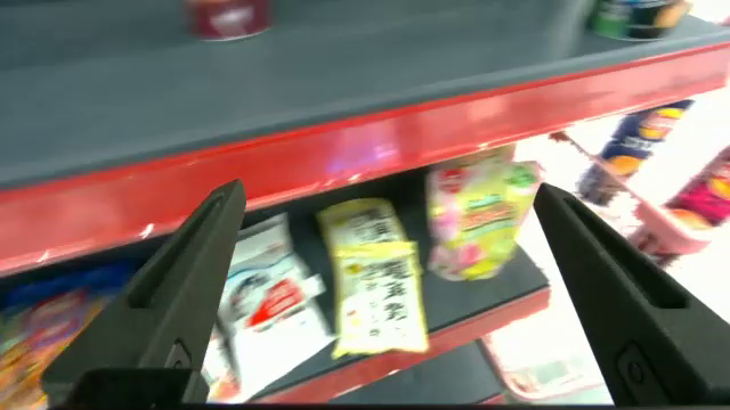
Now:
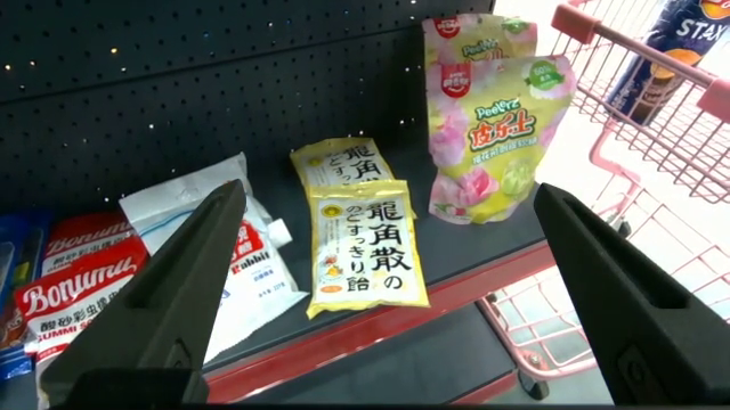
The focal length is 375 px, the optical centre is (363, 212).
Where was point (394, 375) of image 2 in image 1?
[398, 392]
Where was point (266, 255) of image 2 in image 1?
[303, 307]
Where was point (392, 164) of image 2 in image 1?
[406, 223]
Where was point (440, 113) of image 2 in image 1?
[439, 204]
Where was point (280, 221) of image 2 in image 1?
[316, 276]
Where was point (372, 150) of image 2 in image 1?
[388, 213]
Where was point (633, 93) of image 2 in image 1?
[596, 183]
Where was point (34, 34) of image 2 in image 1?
hidden
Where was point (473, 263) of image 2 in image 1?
[463, 315]
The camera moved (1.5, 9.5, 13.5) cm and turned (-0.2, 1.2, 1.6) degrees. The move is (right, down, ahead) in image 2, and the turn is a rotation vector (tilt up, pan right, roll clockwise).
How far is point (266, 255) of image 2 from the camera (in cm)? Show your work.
Same point in image 1: (303, 307)
Lens distortion: small
With the camera's turn undone = (303, 307) rotated by (0.2, -1.2, -1.6) degrees = (298, 308)
Disparity in y = 308 - 255 = 53 px
Pixels from centre = 308 - 212 = 96 px
Depth = (focal length * move down - pixels from centre * move ahead) / disparity = (375 * 9.5 - 96 * 13.5) / 53 = (3562.5 - 1296) / 53 = 2266.5 / 53 = 42.8 cm
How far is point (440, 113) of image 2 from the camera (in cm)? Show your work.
Same point in image 1: (439, 204)
Lens distortion: small
With the camera's turn undone = (439, 204) rotated by (0.2, -1.2, -1.6) degrees = (431, 201)
Disparity in y = 201 - 113 = 88 px
Pixels from centre = 201 - 212 = -11 px
Depth = (focal length * move down - pixels from centre * move ahead) / disparity = (375 * 9.5 - (-11) * 13.5) / 88 = (3562.5 - (-148.5)) / 88 = 3711 / 88 = 42.2 cm
